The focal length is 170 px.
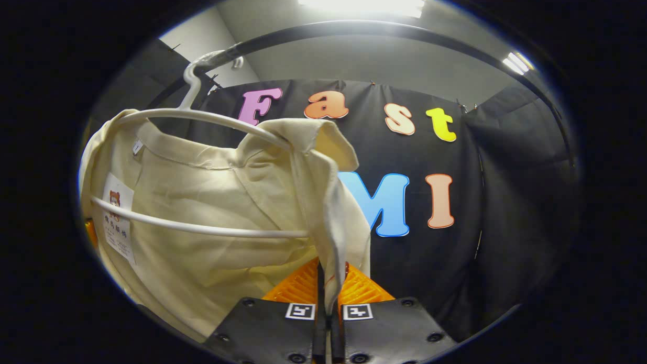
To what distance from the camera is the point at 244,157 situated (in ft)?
0.448

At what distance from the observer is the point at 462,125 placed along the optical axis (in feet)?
2.441

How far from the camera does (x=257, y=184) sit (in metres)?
0.137

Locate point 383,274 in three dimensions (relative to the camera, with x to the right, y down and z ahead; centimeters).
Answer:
(25.5, 45.2, 58.6)

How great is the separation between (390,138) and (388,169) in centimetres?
19.2

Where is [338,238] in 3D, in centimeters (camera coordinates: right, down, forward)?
(0.9, 4.0, 9.9)

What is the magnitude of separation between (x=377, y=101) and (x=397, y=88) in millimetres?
248

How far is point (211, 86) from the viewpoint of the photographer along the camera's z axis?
0.867 m

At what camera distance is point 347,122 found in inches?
30.83

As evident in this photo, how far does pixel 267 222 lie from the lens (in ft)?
0.451

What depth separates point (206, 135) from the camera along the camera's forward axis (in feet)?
2.682

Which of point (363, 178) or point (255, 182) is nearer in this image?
point (255, 182)

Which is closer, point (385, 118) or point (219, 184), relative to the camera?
point (219, 184)

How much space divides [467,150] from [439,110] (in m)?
0.335

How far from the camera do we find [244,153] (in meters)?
0.136

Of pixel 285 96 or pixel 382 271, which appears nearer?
pixel 382 271

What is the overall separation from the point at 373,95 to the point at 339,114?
295 mm
